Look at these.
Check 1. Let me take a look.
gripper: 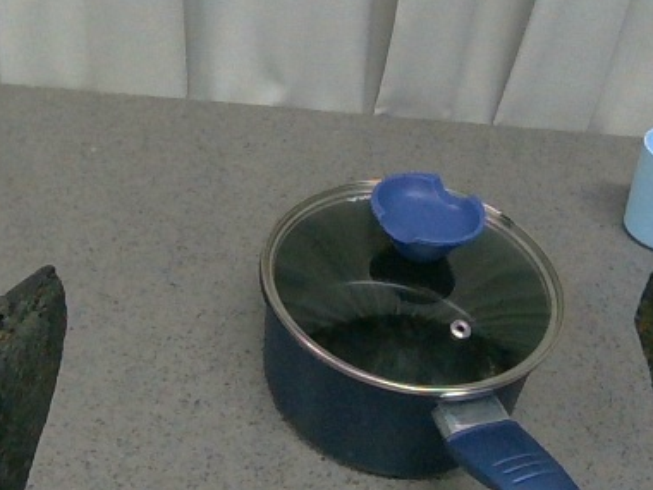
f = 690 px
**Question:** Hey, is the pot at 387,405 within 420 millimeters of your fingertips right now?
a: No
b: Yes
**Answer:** b: Yes

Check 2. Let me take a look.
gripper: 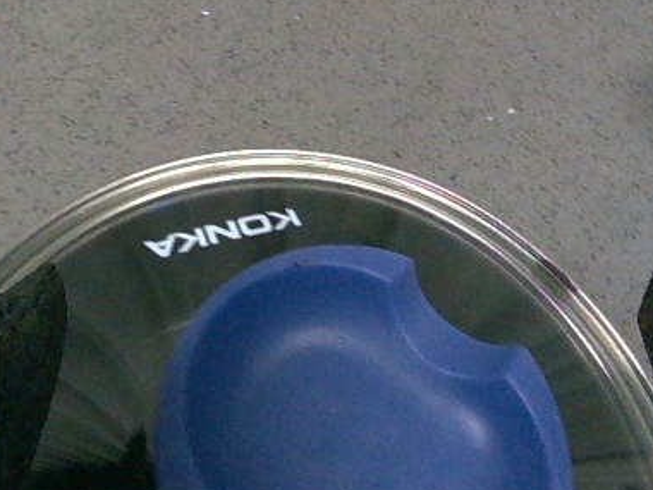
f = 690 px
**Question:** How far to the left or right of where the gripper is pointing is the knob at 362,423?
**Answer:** Right 1 millimeter.

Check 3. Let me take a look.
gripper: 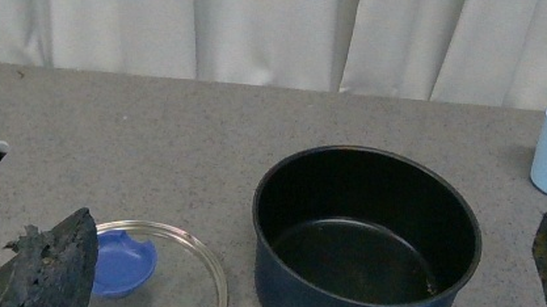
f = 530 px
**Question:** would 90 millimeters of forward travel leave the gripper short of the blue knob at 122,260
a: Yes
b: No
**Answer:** a: Yes

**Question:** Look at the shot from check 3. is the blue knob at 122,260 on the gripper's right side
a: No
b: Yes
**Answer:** a: No

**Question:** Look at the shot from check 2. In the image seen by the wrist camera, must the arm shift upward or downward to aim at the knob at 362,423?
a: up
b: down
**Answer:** b: down

